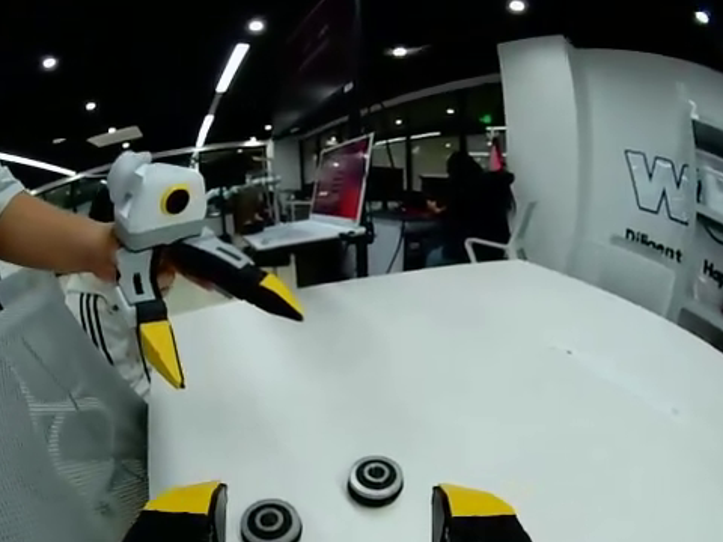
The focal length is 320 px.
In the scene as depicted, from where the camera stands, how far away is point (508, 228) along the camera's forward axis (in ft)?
6.813

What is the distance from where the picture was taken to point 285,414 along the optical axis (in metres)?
0.294

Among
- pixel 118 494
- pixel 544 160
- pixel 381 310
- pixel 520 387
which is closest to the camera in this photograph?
pixel 118 494

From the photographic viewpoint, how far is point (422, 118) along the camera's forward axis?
3.909 metres

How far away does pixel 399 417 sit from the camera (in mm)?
296

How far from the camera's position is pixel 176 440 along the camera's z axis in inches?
9.40

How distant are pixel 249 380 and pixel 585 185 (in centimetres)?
244.5

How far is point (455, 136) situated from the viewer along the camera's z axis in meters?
3.567

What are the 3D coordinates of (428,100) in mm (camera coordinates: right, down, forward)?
(921, -2298, 3748)

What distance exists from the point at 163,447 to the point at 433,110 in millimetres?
4346

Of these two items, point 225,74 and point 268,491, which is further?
point 225,74

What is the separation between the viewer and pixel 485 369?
0.389m

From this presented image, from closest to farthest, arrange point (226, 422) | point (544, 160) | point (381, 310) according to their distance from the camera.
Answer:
point (226, 422) < point (381, 310) < point (544, 160)

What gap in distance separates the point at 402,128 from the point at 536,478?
15.105ft

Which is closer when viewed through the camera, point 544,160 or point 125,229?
point 125,229

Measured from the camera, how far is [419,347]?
0.445 metres

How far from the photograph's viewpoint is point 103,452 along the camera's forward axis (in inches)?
6.92

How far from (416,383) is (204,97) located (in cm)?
425.1

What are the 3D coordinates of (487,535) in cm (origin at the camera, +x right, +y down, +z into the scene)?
(3.7, 6.8, 5.9)

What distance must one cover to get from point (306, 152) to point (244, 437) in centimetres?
541.6

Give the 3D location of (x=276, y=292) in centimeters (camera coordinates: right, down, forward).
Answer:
(-7.1, 1.8, 26.0)

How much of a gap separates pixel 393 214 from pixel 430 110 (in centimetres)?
229.2

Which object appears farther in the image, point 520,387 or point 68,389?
point 520,387
